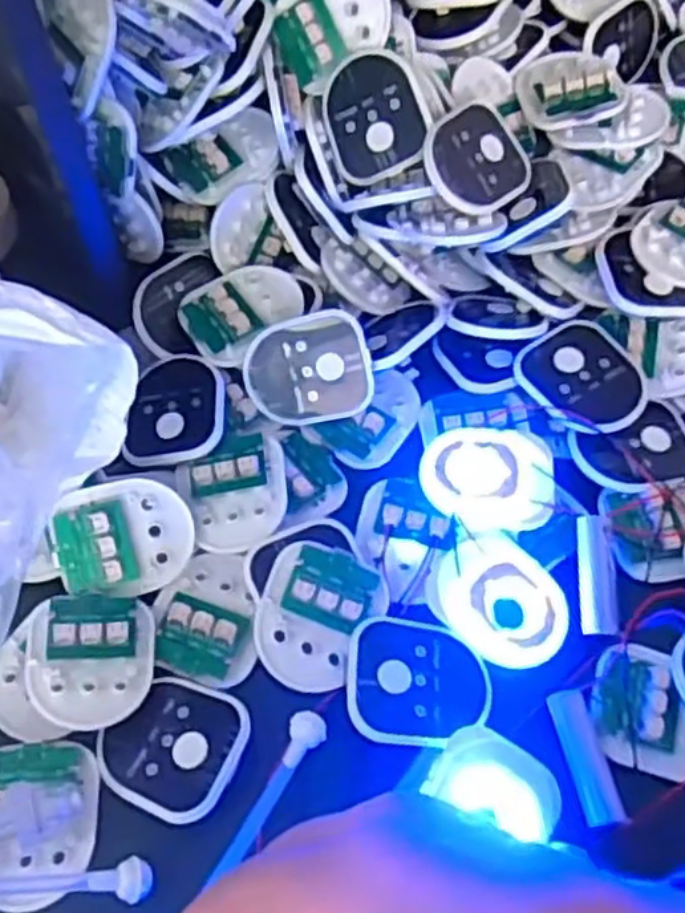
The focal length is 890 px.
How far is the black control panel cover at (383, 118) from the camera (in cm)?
42.7
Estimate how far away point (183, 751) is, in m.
0.337
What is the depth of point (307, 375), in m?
0.410
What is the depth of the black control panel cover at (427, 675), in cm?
34.8
